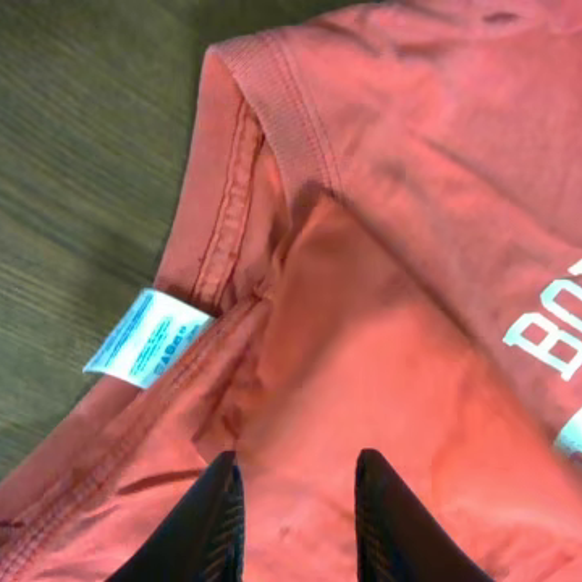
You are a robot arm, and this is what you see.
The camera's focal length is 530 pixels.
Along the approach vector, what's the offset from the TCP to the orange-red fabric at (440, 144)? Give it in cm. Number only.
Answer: 14.8
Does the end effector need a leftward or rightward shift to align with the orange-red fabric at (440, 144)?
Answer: right
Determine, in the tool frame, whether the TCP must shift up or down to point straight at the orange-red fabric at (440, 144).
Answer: up
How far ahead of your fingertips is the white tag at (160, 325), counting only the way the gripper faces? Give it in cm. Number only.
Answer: 9.3
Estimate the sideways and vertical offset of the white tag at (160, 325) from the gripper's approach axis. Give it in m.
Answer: left by 0.051, down by 0.022
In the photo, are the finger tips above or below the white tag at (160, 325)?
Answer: below
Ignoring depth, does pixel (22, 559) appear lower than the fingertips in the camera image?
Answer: yes
